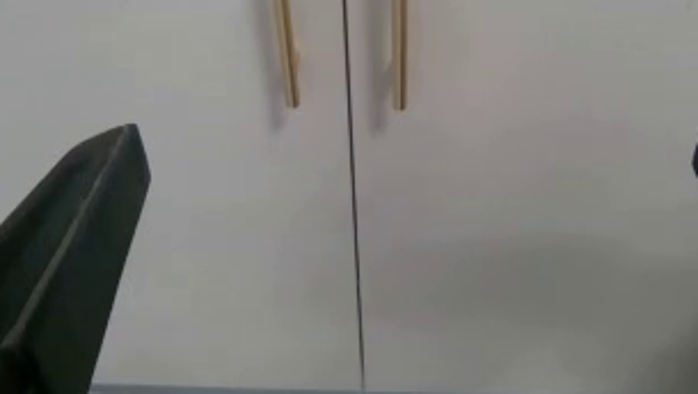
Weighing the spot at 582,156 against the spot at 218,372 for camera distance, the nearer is the spot at 582,156.
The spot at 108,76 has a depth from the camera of 58 centimeters.
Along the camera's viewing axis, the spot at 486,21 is 52 centimeters out.
